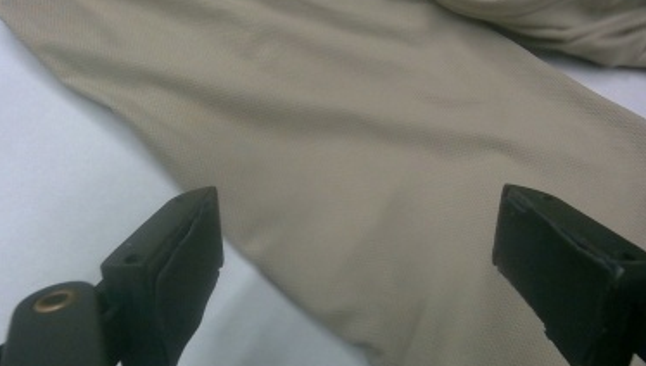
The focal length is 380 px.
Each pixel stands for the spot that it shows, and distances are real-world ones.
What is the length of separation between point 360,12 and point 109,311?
0.641ft

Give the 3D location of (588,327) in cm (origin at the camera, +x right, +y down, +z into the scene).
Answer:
(4.7, 2.6, 6.6)

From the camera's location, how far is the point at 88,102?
164 millimetres

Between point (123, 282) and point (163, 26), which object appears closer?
point (123, 282)

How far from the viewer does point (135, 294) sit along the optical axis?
0.208 feet

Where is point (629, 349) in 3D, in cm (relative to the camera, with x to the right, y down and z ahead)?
(5.2, 2.8, 6.4)

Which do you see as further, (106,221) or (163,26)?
(163,26)

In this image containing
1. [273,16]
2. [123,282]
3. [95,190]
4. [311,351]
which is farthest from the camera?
[273,16]

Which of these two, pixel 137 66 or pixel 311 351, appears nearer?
pixel 311 351

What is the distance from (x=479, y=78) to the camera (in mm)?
185

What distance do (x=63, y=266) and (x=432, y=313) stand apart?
124 millimetres

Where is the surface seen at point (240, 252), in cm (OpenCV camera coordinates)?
(-2.9, 2.4, 13.1)

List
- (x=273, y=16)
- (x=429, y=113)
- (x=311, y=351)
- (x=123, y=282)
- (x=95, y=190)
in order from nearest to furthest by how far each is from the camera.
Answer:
(x=123, y=282) → (x=311, y=351) → (x=95, y=190) → (x=429, y=113) → (x=273, y=16)

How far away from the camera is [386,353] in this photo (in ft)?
0.377

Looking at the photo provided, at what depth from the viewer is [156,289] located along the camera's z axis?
6.5 cm

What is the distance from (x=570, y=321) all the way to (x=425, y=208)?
7.6 cm

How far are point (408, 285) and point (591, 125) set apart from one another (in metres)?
0.122

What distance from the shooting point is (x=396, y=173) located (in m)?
0.152

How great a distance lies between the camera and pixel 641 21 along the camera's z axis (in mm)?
202

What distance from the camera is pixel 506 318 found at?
122mm

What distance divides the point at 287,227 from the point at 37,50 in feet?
0.504

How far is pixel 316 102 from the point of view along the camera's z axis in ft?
0.560

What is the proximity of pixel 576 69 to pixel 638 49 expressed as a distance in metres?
0.037
